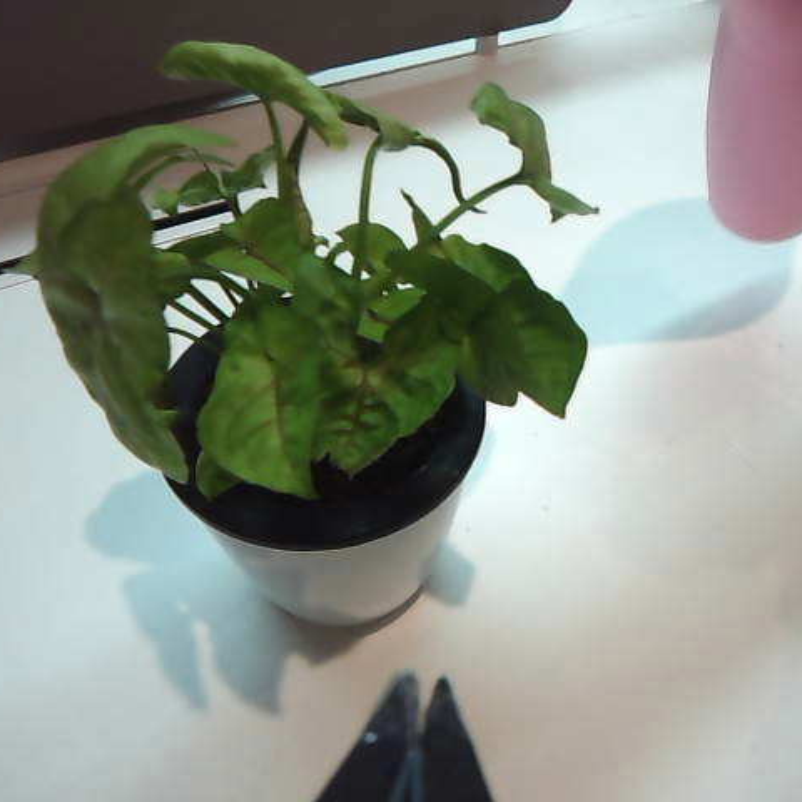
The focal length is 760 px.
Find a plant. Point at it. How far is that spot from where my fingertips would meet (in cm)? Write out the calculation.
Where the fingertips would meet: pixel (424, 707), depth ~ 9.5 cm
Plant: pixel (348, 333), depth ~ 23.2 cm
Forward = object depth - fingertip depth = 23.2 - 9.5 = 13.7 cm
Right of the fingertips ~ -3.7 cm
Down from the fingertips ~ -5.9 cm
Straight-line distance = sqrt(forward**2 + right**2 + down**2) = sqrt(13.7**2 + (-3.7)**2 + (-5.9)**2) = 15.4 cm
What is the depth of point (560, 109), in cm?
72.9
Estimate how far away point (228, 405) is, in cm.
20.9
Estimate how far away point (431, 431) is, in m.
0.312
